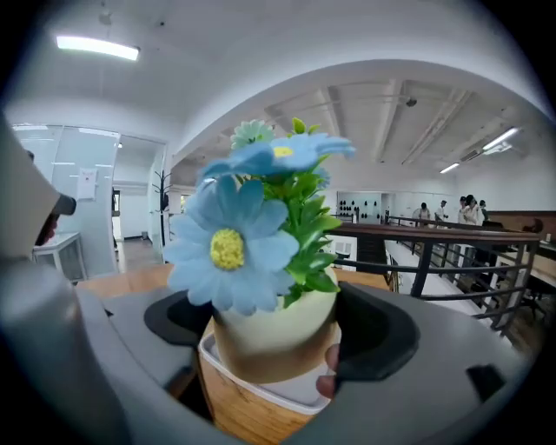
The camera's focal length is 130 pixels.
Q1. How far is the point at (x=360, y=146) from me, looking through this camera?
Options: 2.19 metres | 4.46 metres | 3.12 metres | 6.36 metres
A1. 4.46 metres

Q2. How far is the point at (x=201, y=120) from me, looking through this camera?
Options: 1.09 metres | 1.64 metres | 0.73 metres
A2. 1.64 metres

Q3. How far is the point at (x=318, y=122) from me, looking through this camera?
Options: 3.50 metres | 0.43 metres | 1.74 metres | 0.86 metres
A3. 3.50 metres

